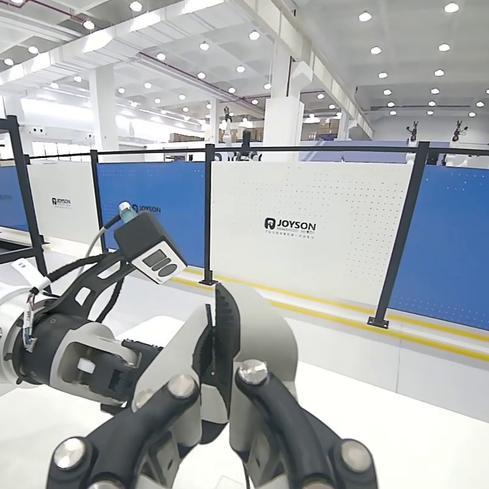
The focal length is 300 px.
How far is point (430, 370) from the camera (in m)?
1.621
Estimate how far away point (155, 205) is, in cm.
240.5
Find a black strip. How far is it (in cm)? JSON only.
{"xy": [421, 155], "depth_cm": 149.4}
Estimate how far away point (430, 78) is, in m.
5.142
